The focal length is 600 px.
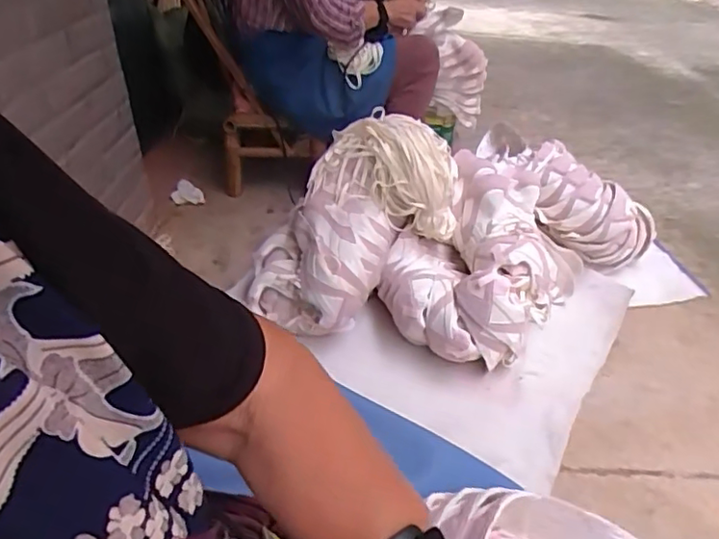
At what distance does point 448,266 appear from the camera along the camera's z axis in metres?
1.246

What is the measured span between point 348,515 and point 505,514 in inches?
13.20

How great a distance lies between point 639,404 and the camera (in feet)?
3.601

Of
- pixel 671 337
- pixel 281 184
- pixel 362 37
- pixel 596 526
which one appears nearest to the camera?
pixel 596 526

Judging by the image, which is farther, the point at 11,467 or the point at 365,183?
the point at 365,183

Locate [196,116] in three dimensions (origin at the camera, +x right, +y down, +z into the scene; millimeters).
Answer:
(-485, -455, 1788)

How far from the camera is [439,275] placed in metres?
1.175

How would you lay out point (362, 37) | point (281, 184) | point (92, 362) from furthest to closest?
point (281, 184) → point (362, 37) → point (92, 362)

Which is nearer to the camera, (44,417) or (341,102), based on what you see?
(44,417)

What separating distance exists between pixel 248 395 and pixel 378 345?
36.58 inches

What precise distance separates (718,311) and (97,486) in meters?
1.443

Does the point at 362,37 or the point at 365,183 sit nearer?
the point at 365,183

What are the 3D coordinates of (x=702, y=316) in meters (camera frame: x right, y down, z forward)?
(0.757, 0.103, 1.326)

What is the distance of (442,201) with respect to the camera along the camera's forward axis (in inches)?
45.80

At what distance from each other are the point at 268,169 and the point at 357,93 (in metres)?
0.348

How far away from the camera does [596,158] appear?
1985mm

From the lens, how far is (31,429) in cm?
19.6

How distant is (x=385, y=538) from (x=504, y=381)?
86.8 cm

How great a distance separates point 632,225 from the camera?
1.354 metres

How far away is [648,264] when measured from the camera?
1.468 m

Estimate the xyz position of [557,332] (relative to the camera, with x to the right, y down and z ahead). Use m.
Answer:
(0.412, 0.131, 1.246)

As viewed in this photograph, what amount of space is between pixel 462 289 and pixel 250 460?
80.1cm

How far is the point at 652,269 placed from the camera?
4.794 ft
